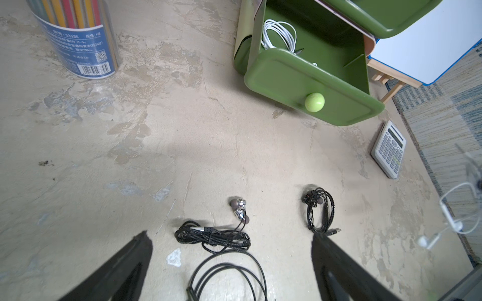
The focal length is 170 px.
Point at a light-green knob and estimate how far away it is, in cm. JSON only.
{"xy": [315, 99], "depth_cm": 21.5}
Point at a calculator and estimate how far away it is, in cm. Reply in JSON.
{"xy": [389, 148], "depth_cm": 43.0}
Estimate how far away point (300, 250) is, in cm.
25.5
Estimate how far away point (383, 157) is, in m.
0.409
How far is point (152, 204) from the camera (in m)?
0.201
